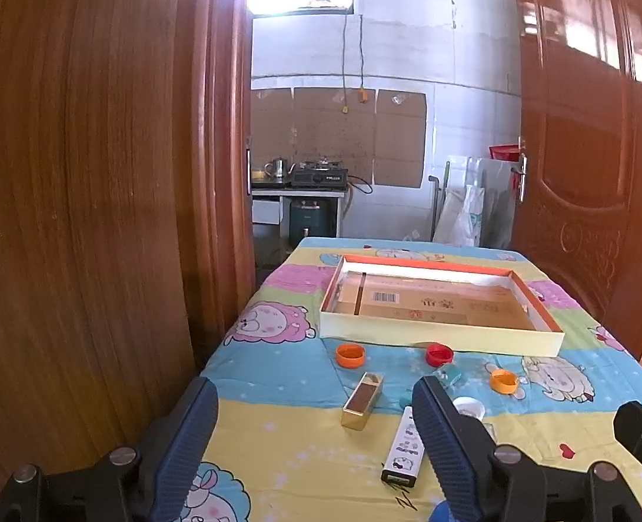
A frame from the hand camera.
The gold box at (362, 399) has a depth from the camera of 0.278 m.
Measured point to point, the gold box at (362, 399) and the shallow box tray at (438, 332) are 0.142 m apart.
The photo places the white box at (402, 446) at a depth of 0.235 m.
